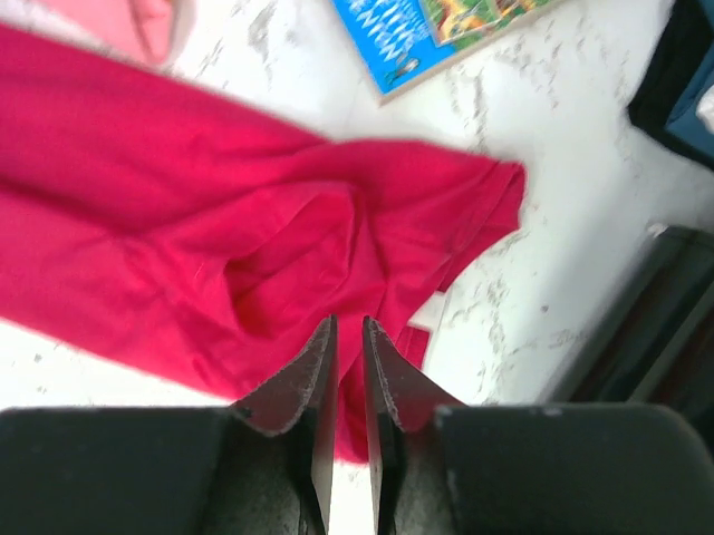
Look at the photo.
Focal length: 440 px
Is the gripper more to the left than the red cloth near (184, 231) is? -> no
What is the forward (approach-axis) distance from the jaw tips to the red cloth? In millimeters, please. -> 123
